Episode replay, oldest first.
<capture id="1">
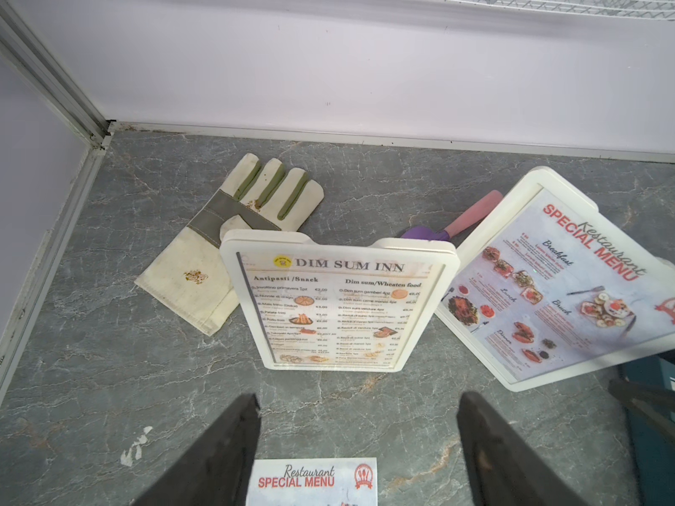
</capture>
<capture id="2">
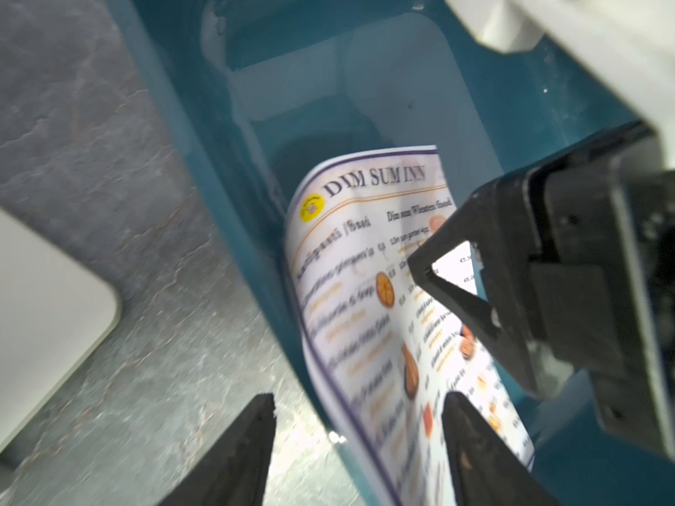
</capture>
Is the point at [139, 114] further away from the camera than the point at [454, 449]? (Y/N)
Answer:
Y
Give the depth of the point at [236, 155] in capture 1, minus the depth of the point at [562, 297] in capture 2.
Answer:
41.9 cm
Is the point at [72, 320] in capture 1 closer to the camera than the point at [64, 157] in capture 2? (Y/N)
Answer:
N
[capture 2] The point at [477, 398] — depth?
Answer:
16.0 cm
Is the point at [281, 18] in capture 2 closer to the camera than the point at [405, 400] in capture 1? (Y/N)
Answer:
Y
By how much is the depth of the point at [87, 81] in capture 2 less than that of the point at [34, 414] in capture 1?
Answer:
17.6 cm
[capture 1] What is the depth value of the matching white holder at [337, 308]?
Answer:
24.9 cm
